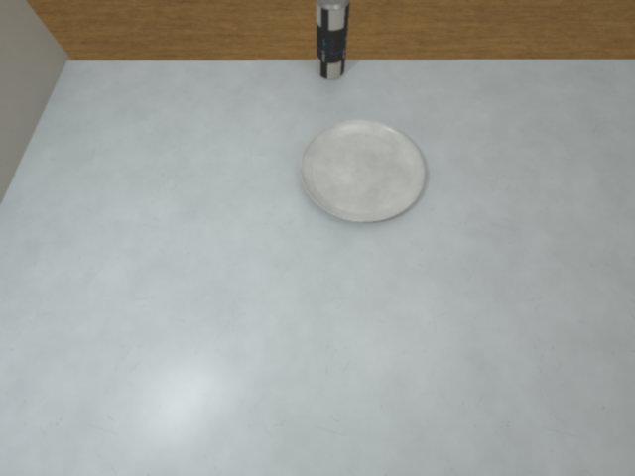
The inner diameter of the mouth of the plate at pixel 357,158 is 19.5 cm.
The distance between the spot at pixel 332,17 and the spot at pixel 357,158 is 21.9 cm.
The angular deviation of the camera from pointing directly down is 24°.
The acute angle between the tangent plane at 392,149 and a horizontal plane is 2°.
